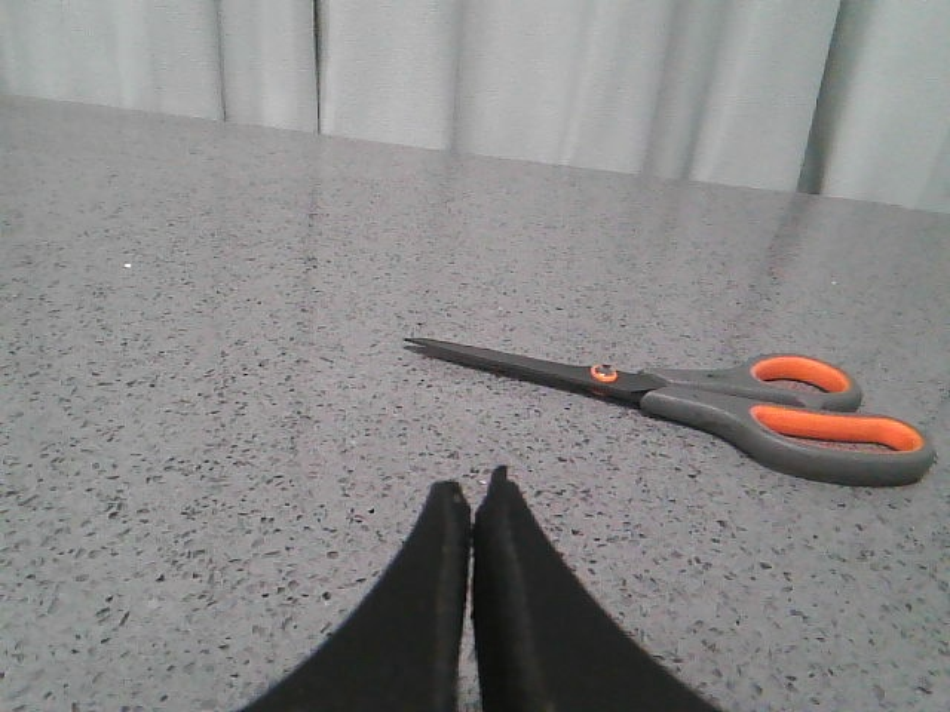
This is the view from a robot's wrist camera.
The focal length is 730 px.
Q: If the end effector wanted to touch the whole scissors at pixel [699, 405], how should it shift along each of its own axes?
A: right 8.6 centimetres, down 5.2 centimetres, forward 14.8 centimetres
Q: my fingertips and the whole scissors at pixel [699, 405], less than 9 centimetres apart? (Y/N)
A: N
